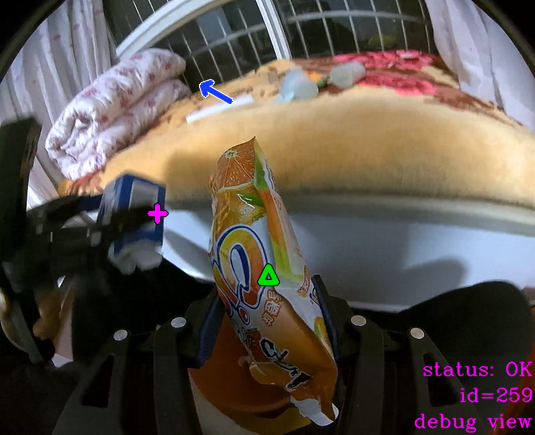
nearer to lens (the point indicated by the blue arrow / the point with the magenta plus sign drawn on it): The point with the magenta plus sign drawn on it
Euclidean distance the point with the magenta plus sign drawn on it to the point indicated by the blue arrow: 1054mm
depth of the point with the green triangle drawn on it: 79mm
